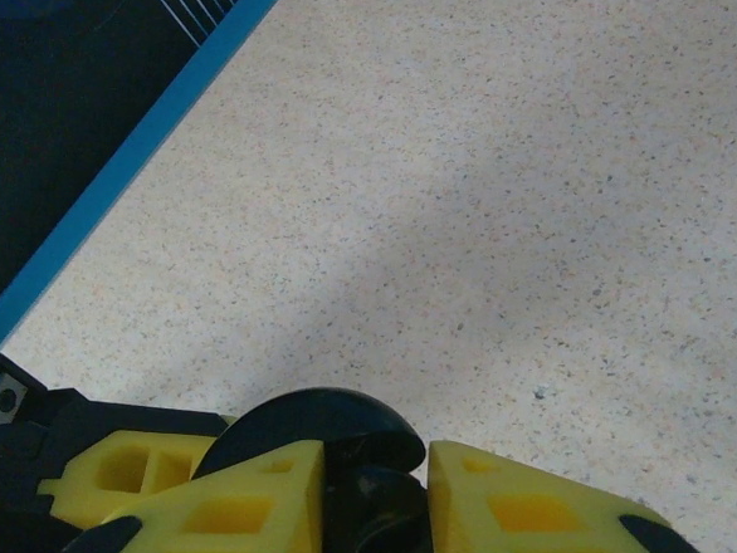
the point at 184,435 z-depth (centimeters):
11.4
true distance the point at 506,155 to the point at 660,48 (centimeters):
13.7
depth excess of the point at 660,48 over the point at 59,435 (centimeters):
25.2
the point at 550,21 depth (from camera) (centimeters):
41.2
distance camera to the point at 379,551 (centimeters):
8.6
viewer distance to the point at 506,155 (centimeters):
36.8
